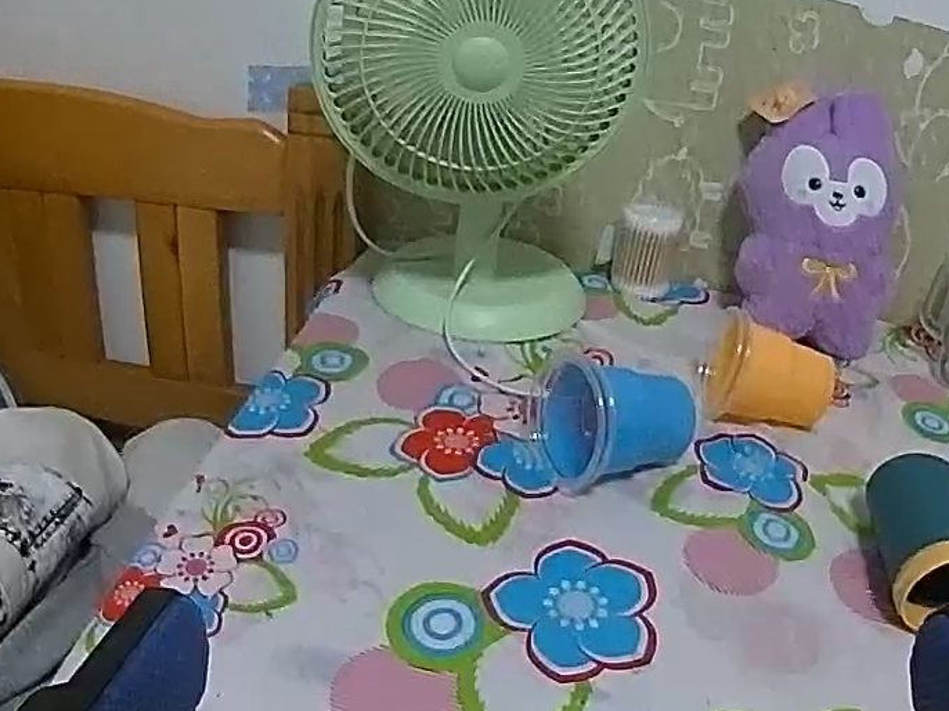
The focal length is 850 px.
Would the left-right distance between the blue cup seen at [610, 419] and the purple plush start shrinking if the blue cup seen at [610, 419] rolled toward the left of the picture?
no
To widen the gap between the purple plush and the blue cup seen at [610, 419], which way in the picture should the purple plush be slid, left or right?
right
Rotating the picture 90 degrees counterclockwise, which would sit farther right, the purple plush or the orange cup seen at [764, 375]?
the orange cup
